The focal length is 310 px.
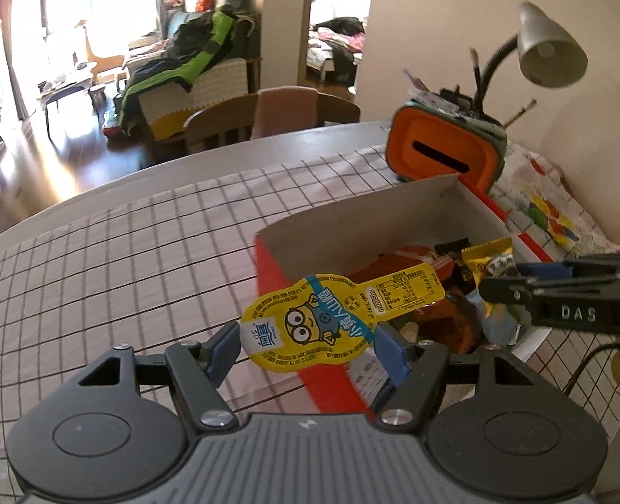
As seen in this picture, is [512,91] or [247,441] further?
[512,91]

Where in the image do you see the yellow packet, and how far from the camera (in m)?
(487,260), 0.200 m

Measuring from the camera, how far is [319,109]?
736mm

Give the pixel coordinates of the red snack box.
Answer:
(286, 284)

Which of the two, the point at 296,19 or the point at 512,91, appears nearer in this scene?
the point at 512,91

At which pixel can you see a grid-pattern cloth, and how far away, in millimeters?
(126,247), 376 millimeters

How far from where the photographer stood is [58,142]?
7.079 feet

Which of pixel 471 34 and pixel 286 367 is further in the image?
pixel 471 34

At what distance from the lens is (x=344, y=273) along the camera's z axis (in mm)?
377

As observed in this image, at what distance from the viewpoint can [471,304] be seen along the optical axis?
11.38 inches

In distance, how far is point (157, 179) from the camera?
480 mm

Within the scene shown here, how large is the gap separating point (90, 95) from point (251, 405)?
3586 millimetres

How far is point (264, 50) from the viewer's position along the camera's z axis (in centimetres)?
172.8

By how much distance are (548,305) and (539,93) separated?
0.777 meters

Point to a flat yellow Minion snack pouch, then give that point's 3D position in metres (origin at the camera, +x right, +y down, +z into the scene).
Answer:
(331, 317), at (0.011, 0.033, 0.153)

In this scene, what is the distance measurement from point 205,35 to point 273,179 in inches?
66.37

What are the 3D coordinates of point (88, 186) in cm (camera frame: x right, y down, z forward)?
(-155.8, -46.7, 171.8)

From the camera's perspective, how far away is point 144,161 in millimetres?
1913

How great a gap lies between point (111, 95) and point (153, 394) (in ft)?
12.923

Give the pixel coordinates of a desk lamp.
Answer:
(553, 46)

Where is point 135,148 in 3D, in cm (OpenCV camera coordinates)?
(-134.8, -80.1, 200.9)

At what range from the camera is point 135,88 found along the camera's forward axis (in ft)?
4.401
